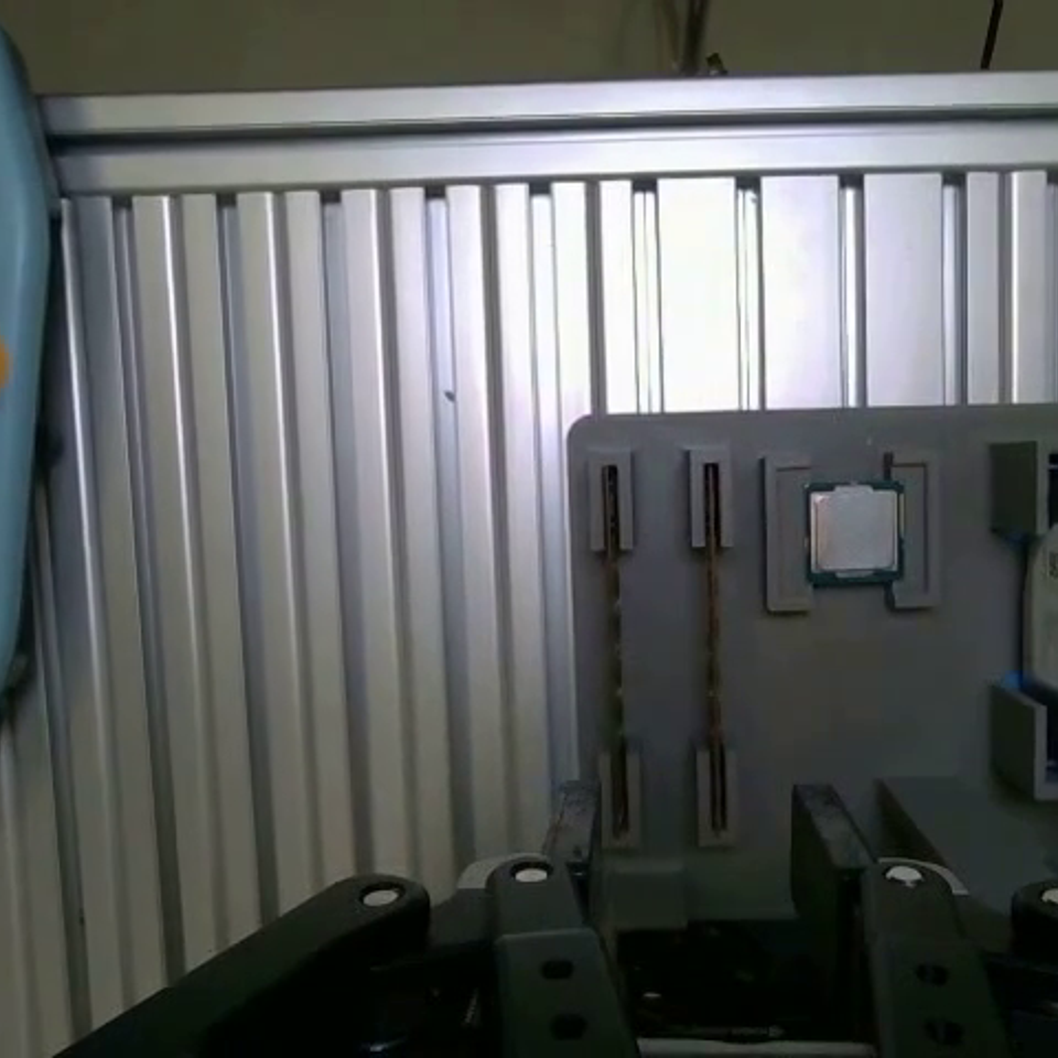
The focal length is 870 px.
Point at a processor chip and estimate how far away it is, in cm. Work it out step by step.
Pixel: (851, 519)
Opposite edges: (854, 483), (854, 583)
Size in pixels = 583 - 483 = 100 px
Actual size ≈ 3.7 cm
Depth = focal length × actual size / size in pixels = 870 × 3.7 / 100 = 32.2 cm
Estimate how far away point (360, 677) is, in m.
0.34
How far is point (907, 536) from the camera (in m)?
0.32
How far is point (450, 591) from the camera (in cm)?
33.9
